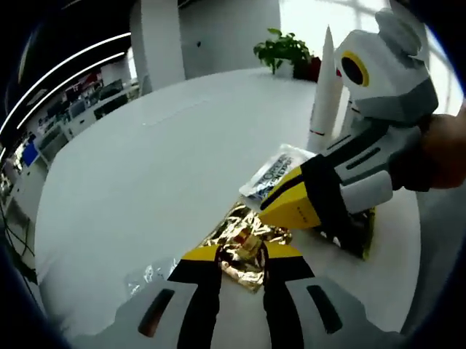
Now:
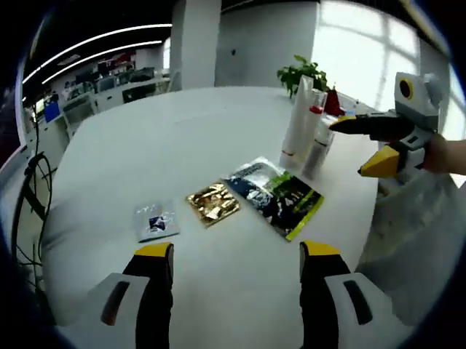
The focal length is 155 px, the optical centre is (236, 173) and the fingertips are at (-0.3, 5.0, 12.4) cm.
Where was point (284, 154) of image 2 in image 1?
[314, 134]
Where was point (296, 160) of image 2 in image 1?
[327, 140]
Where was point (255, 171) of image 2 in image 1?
[287, 168]
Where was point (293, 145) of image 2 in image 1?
[326, 122]
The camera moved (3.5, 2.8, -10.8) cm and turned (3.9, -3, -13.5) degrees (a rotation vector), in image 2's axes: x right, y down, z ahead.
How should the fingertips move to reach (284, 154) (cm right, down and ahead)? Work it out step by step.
In image 1: (314, 134)
Lens distortion: too large to triangulate
Depth ≈ 30.6 cm
Right of the camera ≈ 9.9 cm
Down from the camera ≈ -3.9 cm
Offset = (right, down, depth) − fingertips = (9.9, -3.9, 30.6) − (-0.3, 5.0, 12.4) = (10.2, -8.9, 18.2) cm
Is that point where the fingertips would close? no
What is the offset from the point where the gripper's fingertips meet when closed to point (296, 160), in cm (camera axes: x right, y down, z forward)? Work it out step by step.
In image 1: (327, 140)
Lens distortion: too large to triangulate
Depth ≈ 31.8 cm
Right of the camera ≈ 13.2 cm
Down from the camera ≈ -2.9 cm
Offset = (right, down, depth) − fingertips = (13.2, -2.9, 31.8) − (-0.3, 5.0, 12.4) = (13.5, -7.9, 19.4) cm
Is that point where the fingertips would close? no
